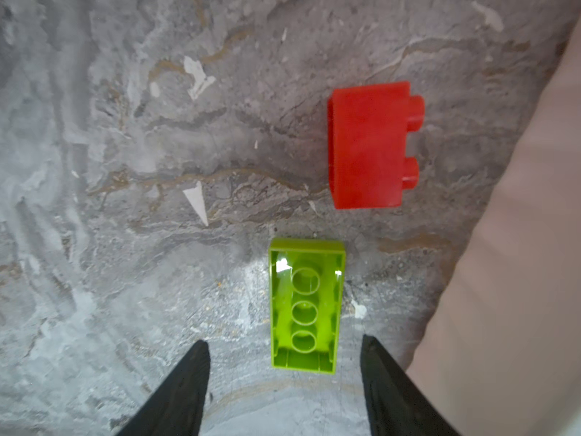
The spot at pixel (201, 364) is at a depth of 8 cm.
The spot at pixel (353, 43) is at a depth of 9 cm.
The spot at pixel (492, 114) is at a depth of 9 cm.
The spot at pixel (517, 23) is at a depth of 8 cm.
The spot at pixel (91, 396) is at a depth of 17 cm.
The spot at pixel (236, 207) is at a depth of 11 cm.
